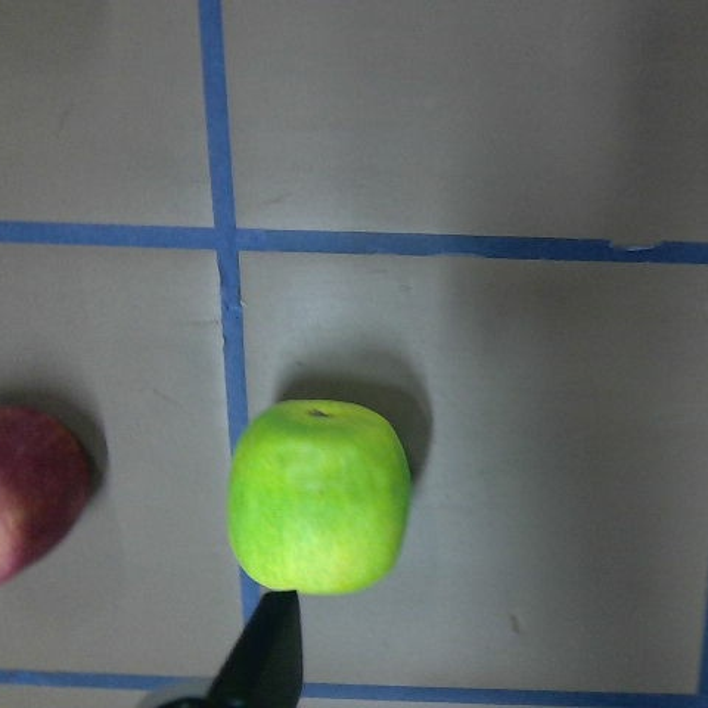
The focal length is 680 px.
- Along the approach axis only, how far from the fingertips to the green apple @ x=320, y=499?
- Roughly 9.9 centimetres.
